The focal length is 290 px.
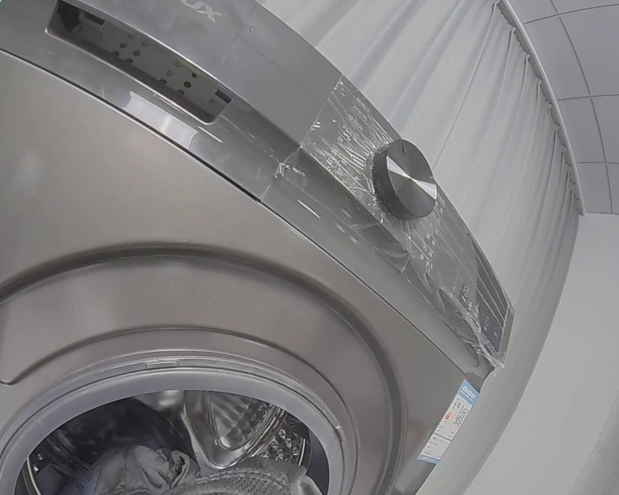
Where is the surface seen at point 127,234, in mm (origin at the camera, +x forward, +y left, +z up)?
(143, 97, 11)

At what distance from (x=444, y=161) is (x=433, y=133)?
0.119 meters

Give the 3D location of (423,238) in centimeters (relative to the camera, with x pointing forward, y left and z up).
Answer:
(24.5, -9.5, 1.0)

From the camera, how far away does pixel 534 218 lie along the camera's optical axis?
5.402 ft

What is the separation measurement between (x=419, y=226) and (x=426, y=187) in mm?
32

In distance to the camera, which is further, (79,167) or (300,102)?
(300,102)

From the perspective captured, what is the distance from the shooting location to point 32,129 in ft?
0.376

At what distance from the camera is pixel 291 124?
7.05 inches

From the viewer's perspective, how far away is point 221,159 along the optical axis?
0.539ft

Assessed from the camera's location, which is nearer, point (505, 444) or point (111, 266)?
point (111, 266)

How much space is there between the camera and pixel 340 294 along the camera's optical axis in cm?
21.2

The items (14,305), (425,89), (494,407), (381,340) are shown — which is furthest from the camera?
(494,407)

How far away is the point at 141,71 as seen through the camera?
5.55 inches

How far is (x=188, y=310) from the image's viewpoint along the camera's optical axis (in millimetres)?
165

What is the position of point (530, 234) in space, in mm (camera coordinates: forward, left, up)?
(1625, -1349, 143)

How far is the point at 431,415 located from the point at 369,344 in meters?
0.147

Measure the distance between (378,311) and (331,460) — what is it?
143mm

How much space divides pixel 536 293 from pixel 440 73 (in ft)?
4.948

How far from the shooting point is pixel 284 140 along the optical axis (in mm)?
180

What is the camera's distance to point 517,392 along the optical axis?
180.4cm

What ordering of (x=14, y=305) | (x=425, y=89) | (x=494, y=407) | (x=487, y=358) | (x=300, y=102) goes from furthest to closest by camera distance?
(x=494, y=407)
(x=425, y=89)
(x=487, y=358)
(x=300, y=102)
(x=14, y=305)

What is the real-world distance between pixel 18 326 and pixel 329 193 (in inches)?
8.20

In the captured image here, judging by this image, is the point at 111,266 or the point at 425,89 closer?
the point at 111,266
